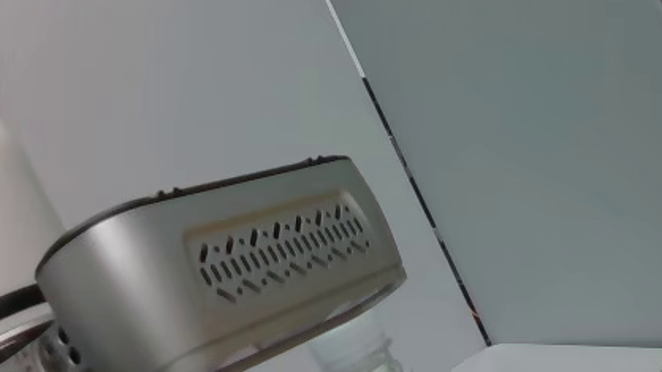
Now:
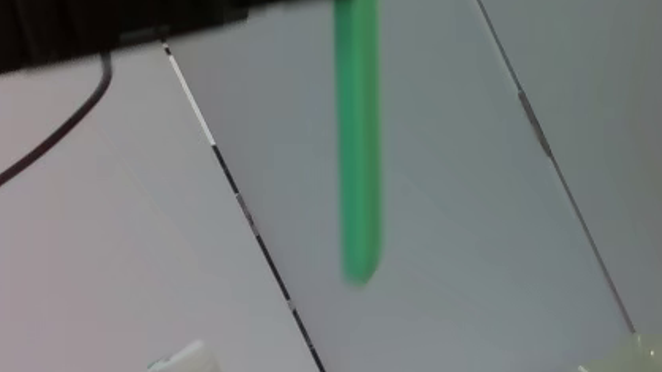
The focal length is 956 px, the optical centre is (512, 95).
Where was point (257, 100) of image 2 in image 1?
[410, 45]
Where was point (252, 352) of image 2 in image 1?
[407, 289]
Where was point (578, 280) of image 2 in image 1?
out of view
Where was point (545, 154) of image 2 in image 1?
out of view
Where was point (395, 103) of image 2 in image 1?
[548, 54]
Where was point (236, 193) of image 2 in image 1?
[390, 135]
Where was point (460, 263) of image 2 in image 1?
[613, 217]
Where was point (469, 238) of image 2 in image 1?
[623, 192]
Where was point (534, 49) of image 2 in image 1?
out of view
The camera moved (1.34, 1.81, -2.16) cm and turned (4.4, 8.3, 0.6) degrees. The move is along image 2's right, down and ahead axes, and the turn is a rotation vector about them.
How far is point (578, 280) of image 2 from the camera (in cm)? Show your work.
In image 1: out of view, so can't triangulate
Depth by eye ≈ 66.8 cm
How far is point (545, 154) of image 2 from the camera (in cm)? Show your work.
In image 1: out of view, so can't triangulate
Depth by eye ≈ 64.7 cm
